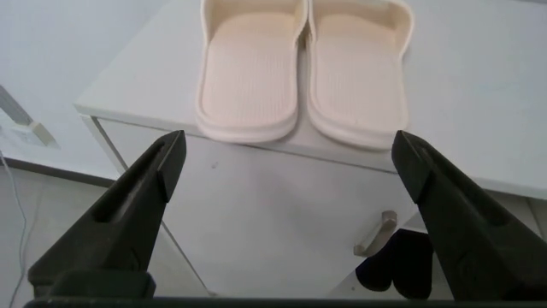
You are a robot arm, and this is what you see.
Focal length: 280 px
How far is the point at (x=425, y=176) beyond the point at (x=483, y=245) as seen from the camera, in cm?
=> Approximately 3 centimetres
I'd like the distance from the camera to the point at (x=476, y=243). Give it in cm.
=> Approximately 8 centimetres
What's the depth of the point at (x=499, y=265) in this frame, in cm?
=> Approximately 7 centimetres
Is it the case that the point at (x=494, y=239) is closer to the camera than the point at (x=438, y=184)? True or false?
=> True
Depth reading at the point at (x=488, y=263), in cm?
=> Approximately 7 centimetres
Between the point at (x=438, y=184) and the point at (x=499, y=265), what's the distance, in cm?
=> Approximately 3 centimetres
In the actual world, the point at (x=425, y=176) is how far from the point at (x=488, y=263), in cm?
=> Approximately 4 centimetres
